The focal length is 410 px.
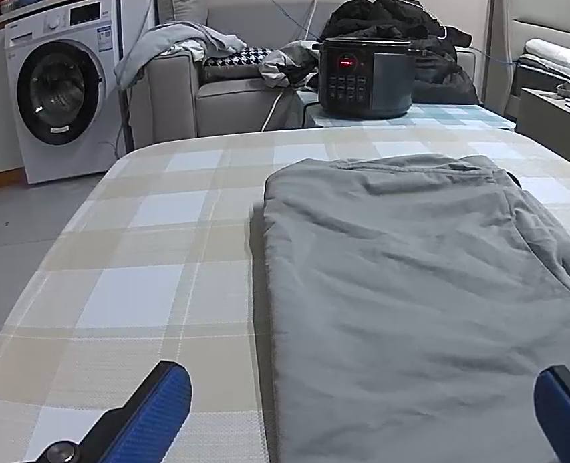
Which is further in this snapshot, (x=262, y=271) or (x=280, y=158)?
(x=280, y=158)

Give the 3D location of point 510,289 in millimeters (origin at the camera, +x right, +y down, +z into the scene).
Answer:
(157, 41, 255)

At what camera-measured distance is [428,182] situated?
0.387 meters

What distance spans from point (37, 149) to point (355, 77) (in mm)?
1710

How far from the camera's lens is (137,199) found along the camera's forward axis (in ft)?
1.624

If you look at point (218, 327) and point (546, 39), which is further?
point (546, 39)

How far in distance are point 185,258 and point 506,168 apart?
46.6 cm

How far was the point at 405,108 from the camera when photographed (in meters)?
1.143

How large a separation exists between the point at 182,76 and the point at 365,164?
1375 millimetres

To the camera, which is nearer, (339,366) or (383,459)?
(383,459)

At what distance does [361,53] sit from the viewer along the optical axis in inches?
40.38

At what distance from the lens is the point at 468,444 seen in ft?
0.542

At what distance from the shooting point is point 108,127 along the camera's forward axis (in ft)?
6.108

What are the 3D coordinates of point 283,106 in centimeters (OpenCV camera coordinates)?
(-1.6, -51.1, 163.9)

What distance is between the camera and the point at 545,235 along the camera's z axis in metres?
0.290

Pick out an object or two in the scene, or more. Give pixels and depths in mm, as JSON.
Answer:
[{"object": "checked table", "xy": [118, 254], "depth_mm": 388}, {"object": "black cooker", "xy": [365, 77], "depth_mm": 1046}]

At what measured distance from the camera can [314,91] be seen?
1.526m

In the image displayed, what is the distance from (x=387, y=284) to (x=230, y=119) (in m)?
1.526
